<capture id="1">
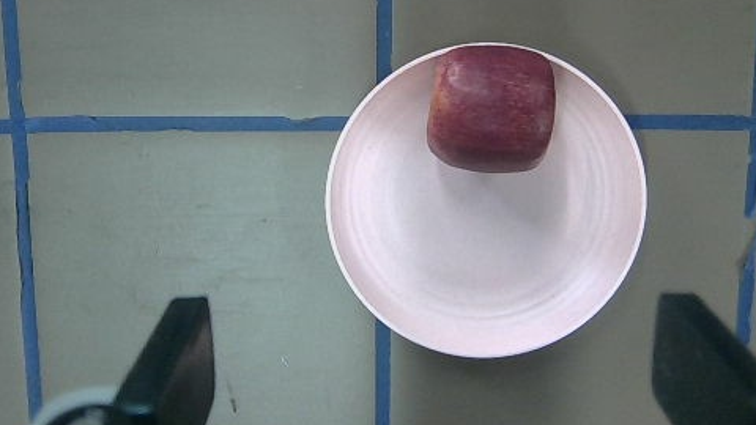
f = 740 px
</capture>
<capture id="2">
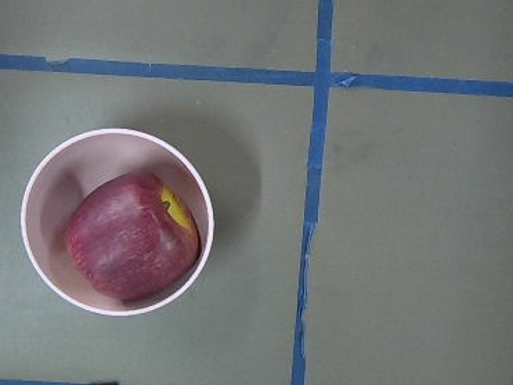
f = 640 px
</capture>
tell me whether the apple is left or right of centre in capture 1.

Right.

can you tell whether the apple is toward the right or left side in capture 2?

Left.

